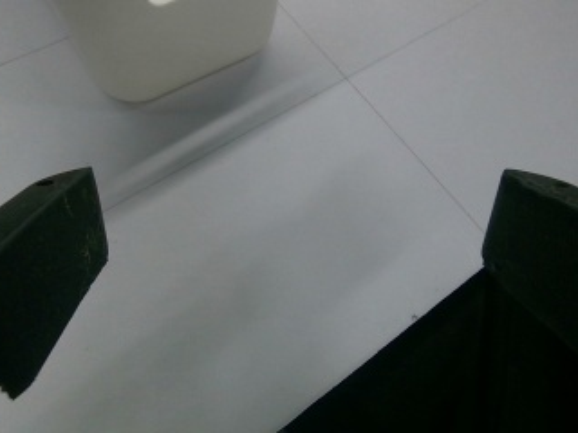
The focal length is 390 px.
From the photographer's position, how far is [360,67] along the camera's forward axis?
201 mm

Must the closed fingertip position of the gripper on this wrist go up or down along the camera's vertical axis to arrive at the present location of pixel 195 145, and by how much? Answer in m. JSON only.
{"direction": "up", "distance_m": 0.027}

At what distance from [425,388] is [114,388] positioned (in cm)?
11.3

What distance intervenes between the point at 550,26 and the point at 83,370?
11.40 inches

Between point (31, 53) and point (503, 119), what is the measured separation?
233 millimetres

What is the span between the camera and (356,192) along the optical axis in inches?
6.89

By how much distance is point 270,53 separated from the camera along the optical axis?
0.20 m

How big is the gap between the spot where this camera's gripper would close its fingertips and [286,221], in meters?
0.06

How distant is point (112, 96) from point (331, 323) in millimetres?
135

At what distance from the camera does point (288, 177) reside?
6.83 inches

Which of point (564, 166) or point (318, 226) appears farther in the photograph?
point (564, 166)

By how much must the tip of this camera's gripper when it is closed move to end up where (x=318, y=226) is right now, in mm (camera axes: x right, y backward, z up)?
(13, -59, -9)

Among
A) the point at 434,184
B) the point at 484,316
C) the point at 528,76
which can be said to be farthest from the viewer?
the point at 528,76

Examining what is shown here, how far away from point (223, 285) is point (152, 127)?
0.08m

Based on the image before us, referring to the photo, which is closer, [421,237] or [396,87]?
[421,237]

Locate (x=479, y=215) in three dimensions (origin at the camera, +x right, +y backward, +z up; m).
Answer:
(0.084, -0.178, 0.000)

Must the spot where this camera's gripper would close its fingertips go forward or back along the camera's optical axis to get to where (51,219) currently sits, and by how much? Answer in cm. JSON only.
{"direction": "back", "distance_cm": 3.8}

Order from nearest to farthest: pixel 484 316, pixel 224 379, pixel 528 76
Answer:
pixel 224 379, pixel 484 316, pixel 528 76

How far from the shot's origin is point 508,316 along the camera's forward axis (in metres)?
0.16

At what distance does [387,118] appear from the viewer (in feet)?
0.63

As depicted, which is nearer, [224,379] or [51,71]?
[224,379]

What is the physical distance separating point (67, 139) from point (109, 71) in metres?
0.04

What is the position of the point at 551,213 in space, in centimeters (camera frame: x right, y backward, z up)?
(4.8, -7.4, 0.1)

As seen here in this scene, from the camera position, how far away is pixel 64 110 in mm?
172

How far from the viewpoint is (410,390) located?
147 mm

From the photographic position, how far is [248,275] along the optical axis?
0.509 feet

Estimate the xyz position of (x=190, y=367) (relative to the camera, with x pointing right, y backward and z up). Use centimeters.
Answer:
(-3.6, -14.0, -5.5)
